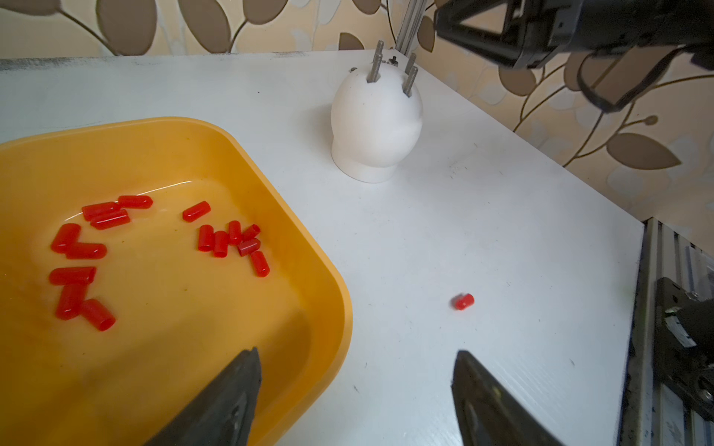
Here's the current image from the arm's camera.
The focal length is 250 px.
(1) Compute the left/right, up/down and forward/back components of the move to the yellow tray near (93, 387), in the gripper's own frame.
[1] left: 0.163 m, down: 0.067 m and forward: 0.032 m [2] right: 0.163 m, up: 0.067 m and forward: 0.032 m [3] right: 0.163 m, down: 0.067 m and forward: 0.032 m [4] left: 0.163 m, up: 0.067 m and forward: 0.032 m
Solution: 1
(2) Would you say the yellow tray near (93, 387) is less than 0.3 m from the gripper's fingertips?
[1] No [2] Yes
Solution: 2
